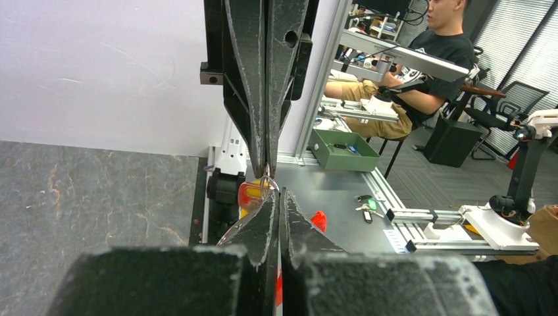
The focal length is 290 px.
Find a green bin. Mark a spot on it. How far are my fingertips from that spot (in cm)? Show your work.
Where the fingertips would meet: at (280, 194), depth: about 14.9 cm
Green bin: at (335, 158), depth: about 92.6 cm
Forward = object depth - fingertip depth = 92.6 - 14.9 = 77.7 cm
Right of the fingertips: about 17.2 cm
Down from the fingertips: about -2.0 cm
Distance = sqrt(forward^2 + right^2 + down^2) = sqrt(77.7^2 + 17.2^2 + (-2.0)^2) = 79.6 cm
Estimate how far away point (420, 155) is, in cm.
321.2
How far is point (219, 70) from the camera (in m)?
0.213
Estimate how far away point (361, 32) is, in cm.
89.5
